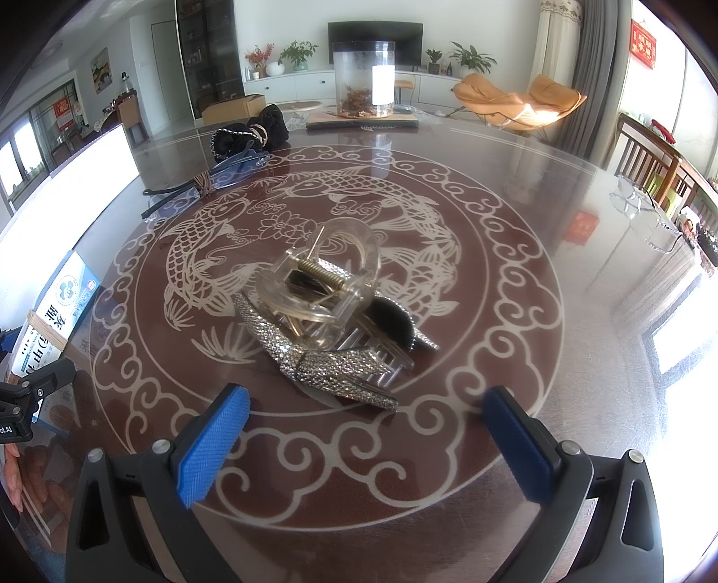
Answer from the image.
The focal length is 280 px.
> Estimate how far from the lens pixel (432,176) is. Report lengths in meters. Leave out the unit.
0.231
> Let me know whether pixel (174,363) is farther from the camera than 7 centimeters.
yes
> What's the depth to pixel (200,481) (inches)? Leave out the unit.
2.5
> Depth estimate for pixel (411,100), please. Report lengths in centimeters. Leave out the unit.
201.9
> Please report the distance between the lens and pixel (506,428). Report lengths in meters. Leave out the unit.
0.086
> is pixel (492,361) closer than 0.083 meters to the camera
no
